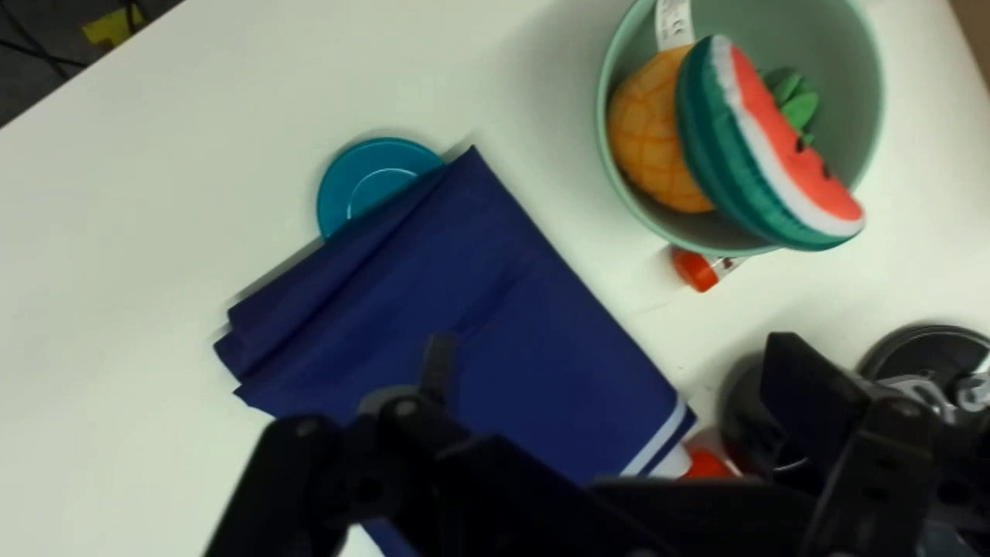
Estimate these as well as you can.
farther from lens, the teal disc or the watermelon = teal disc
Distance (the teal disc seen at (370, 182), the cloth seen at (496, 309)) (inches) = 4.8
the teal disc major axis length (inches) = 3.2
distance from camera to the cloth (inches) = 15.5
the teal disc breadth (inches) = 1.6
